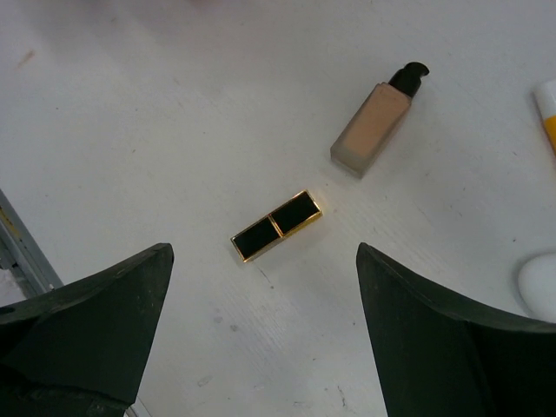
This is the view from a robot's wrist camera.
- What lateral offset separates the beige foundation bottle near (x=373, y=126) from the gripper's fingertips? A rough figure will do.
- Right 8 cm.
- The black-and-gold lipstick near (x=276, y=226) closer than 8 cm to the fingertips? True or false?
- False.
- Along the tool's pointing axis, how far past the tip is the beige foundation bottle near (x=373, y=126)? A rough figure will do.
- 13 cm.
